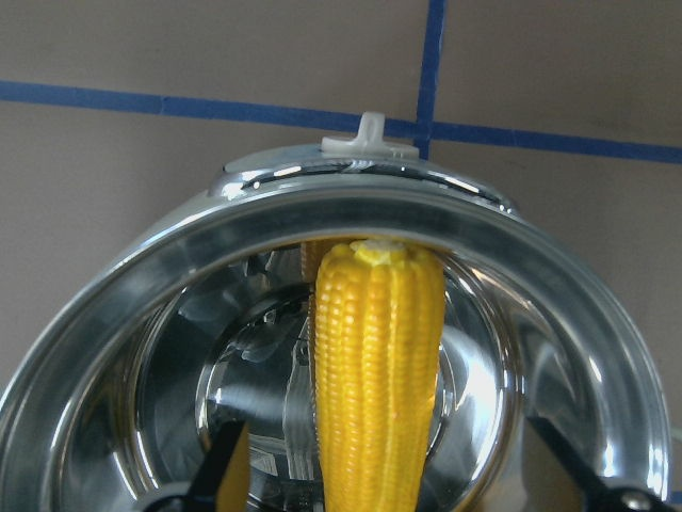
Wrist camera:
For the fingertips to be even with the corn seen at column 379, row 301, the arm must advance 1.2 inches.
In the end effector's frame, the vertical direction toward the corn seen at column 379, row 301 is up.
